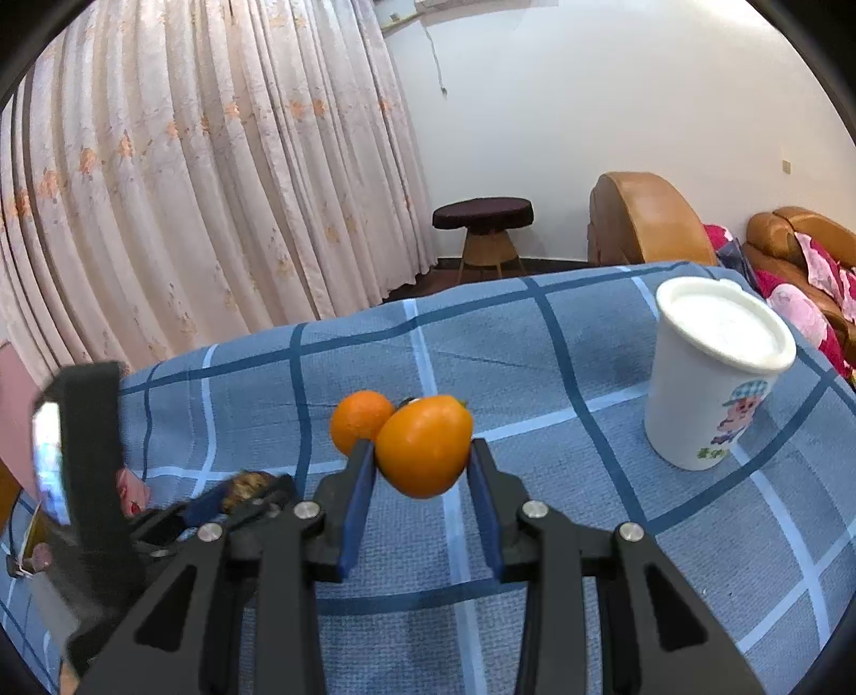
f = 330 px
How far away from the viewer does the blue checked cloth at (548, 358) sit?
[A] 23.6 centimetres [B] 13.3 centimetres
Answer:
A
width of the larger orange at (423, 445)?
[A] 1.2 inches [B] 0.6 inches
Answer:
A
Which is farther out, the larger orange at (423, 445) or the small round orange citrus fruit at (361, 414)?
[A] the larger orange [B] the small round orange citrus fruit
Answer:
B
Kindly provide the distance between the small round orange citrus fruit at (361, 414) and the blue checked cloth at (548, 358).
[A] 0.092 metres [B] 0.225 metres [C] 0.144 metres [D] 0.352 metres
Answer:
C
